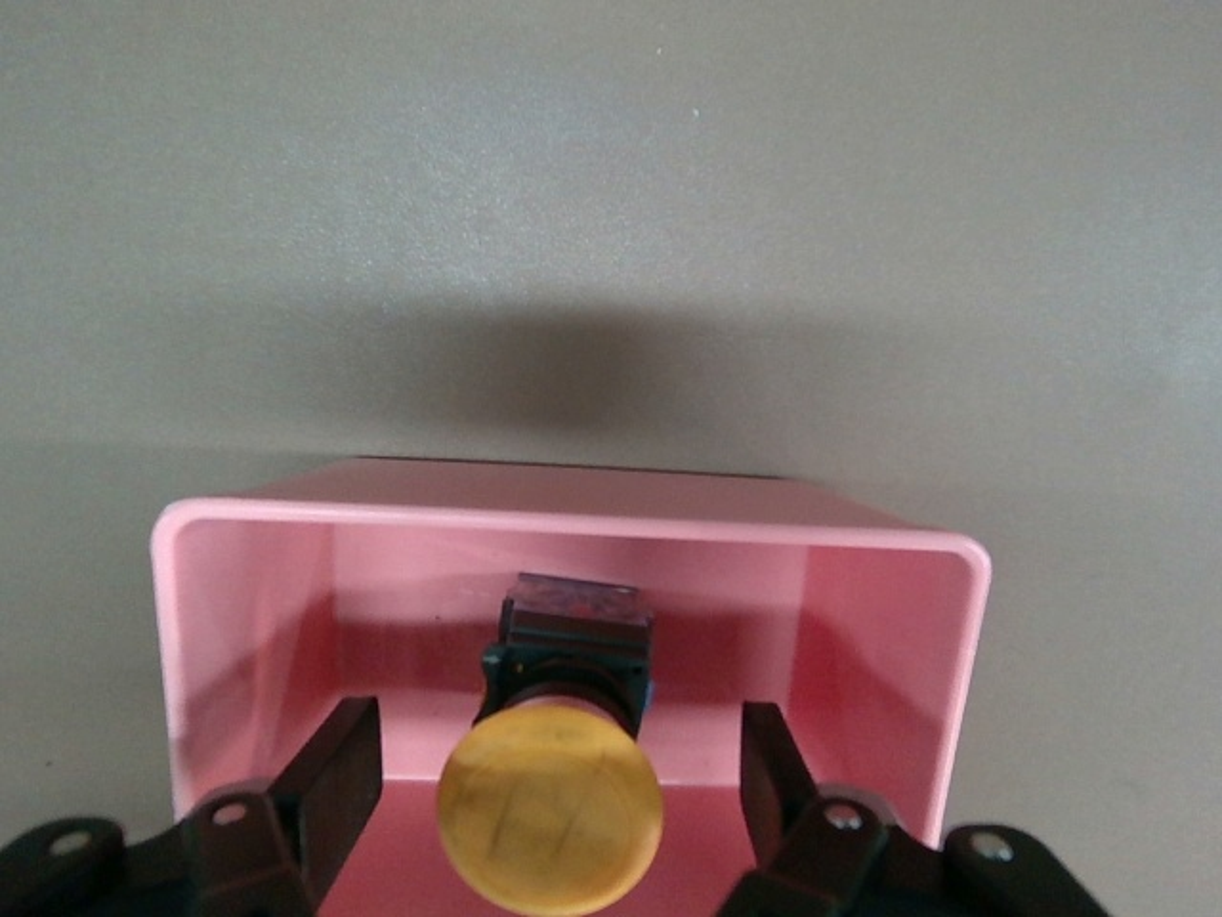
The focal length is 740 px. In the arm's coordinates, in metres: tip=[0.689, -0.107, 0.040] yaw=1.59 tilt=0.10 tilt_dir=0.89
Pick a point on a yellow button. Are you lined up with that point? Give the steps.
Yellow button: at (550, 810)
Going straight down, the gripper lands at: (567, 730)
Gap right in the image ≈ -0.003 m
Gap up in the image ≈ 0.011 m (as if seen from straight overhead; perspective puts the point's pixel below the landing spot)
Image right, in the arm's axes = (cos(yaw), sin(yaw)) = (cos(1.59), sin(1.59)) = (-0.019, 1.000)
Image up, in the arm's axes = (-sin(yaw), cos(yaw)) = (-1.000, -0.019)
Move = gap right × image right + gap up × image up = -0.003 × (-0.019, 1.000) + 0.011 × (-1.000, -0.019) = (-0.011, -0.003) m
New position = tip + move = (0.689, -0.107) + (-0.011, -0.003) = (0.678, -0.110) m
Length of the move = √((-0.011)² + (-0.003)²) = 0.011 m
Lined up (within 0.02 m)? 0.011 < 0.02, so yes
